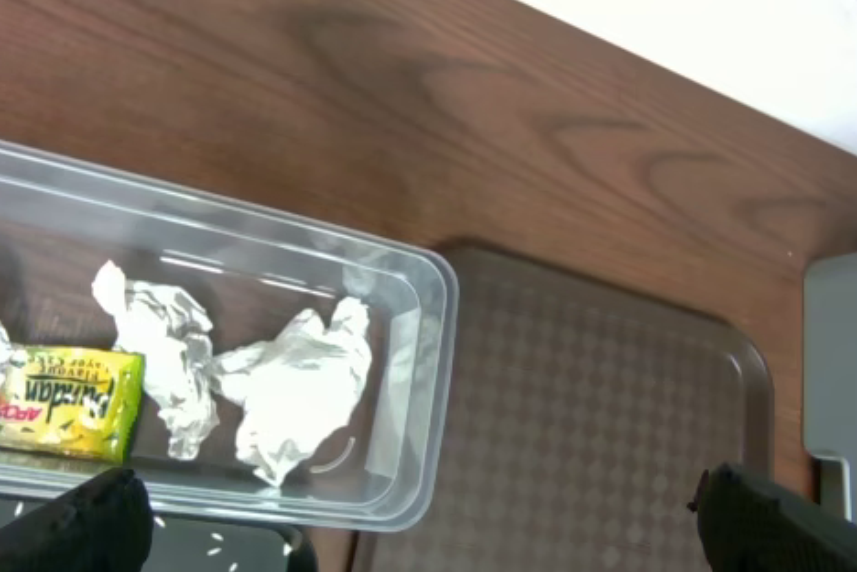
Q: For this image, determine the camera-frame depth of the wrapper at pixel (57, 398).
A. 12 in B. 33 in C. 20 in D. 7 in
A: A. 12 in
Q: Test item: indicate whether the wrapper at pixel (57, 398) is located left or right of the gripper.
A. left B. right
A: A. left
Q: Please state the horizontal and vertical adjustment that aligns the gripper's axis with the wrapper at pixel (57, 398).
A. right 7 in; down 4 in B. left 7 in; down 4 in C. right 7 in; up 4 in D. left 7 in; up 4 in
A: B. left 7 in; down 4 in
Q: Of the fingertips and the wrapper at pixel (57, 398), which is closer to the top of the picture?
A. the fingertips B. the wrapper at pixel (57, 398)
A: B. the wrapper at pixel (57, 398)
